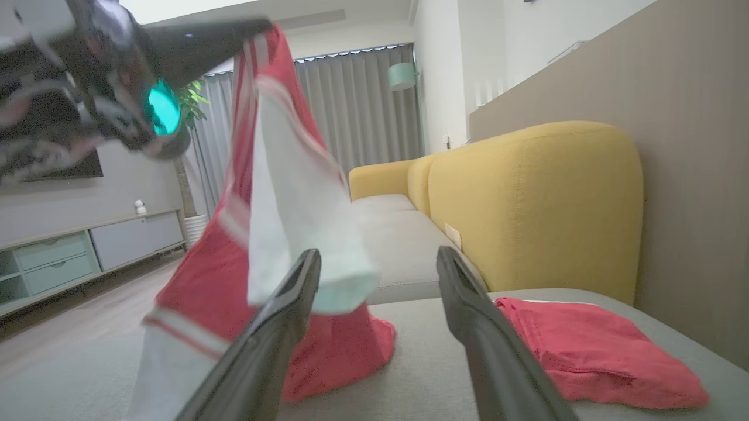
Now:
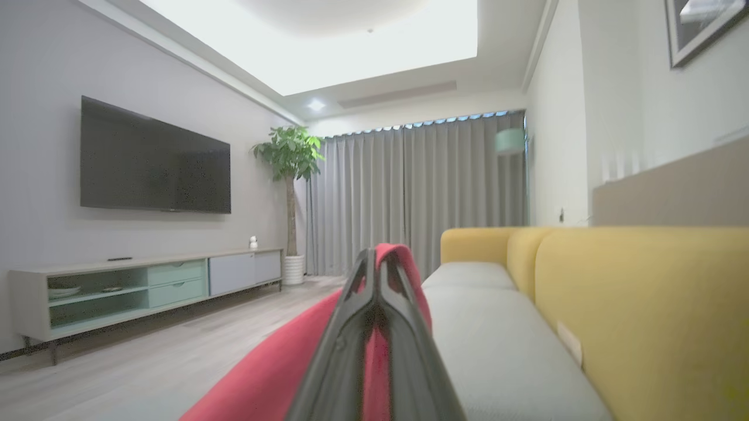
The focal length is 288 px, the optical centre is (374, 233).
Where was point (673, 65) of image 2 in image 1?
[524, 0]
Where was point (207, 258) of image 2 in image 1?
[87, 230]
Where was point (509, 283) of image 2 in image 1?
[410, 207]
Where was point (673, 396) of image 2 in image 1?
[510, 243]
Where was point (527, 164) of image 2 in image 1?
[419, 98]
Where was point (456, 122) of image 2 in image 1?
[349, 56]
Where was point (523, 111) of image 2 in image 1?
[411, 44]
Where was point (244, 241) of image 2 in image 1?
[129, 207]
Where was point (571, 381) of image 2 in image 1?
hidden
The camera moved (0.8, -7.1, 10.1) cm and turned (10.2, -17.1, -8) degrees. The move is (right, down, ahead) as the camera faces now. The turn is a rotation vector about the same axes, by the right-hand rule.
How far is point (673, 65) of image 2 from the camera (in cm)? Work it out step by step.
In image 1: (524, 0)
Lens distortion: too large to triangulate
Depth ≈ 115.9 cm
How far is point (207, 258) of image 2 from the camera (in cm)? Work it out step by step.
In image 1: (87, 230)
Lens distortion: too large to triangulate
Depth ≈ 233.8 cm
